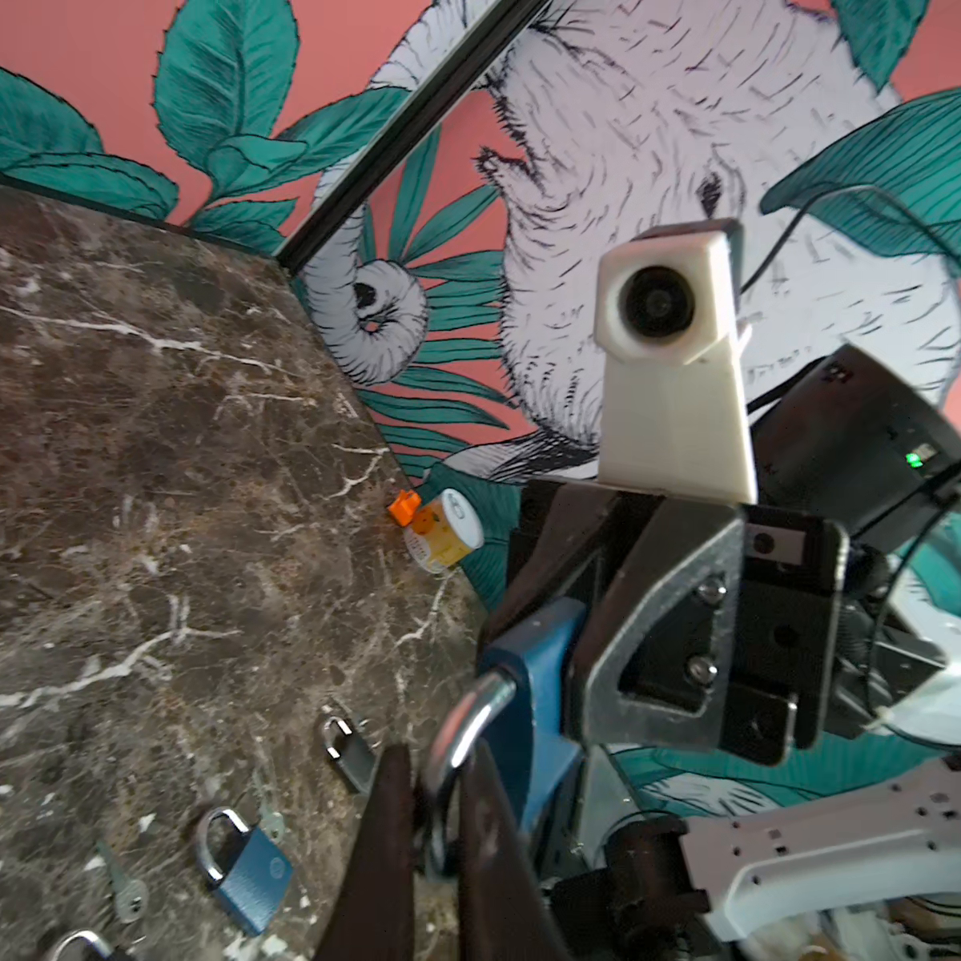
- Which direction, right or left, do you sweep the blue metal padlock at (251, 886) to get it farther from the gripper, as the camera sees it?
- Left.
- If only the gripper can be moved, which way, right or left, should it go in the camera image to line up with the blue metal padlock at (251, 886)?
- Left.
